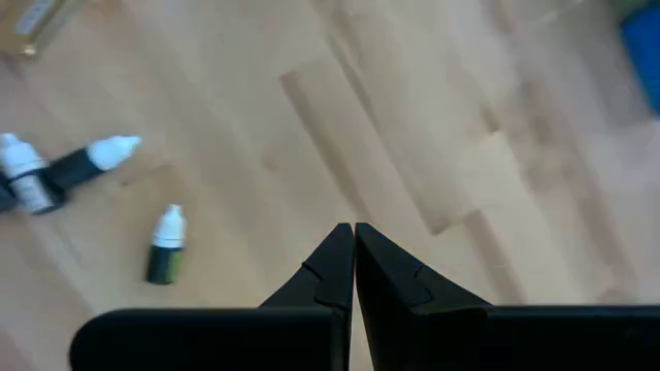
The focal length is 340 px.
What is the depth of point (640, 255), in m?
0.289
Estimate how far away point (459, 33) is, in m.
0.246
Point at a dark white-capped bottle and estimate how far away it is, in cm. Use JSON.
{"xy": [74, 169], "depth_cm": 19.1}
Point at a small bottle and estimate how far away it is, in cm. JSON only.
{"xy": [166, 253], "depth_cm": 20.2}
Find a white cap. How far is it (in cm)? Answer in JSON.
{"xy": [110, 149], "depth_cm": 19.5}
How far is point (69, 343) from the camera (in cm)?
20.9
